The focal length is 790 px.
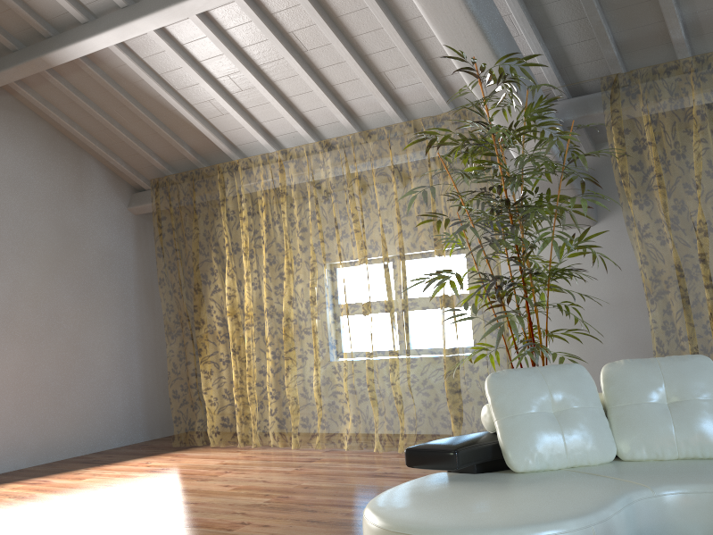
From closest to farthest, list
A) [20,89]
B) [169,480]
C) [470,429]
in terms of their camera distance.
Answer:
1. [169,480]
2. [20,89]
3. [470,429]

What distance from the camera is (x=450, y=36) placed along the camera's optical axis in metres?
4.69

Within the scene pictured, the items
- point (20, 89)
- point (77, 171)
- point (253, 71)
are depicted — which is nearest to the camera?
point (253, 71)

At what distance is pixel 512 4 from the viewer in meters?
5.07

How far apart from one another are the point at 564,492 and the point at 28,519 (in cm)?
342

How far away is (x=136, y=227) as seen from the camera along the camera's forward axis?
320 inches

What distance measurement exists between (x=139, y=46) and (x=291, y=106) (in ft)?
4.20

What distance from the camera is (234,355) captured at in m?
25.2

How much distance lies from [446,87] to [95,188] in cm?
374

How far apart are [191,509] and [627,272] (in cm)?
368

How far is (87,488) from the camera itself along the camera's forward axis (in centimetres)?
564

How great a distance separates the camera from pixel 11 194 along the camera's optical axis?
6.92 metres

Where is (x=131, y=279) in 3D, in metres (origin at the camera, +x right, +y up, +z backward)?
(-2.29, -0.12, -8.01)

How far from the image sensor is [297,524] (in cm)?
417

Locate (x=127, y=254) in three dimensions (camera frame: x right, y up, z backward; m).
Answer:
(-2.33, 0.14, -7.99)

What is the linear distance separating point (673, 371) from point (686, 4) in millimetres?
2690

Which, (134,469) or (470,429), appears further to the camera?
(470,429)

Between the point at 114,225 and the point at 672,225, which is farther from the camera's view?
the point at 672,225

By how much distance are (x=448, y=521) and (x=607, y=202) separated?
4.26 m

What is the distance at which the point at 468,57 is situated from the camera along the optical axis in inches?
190

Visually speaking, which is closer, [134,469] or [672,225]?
[134,469]

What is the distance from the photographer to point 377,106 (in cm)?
633

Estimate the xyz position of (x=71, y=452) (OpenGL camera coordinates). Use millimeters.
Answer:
(-2601, -1687, -7197)
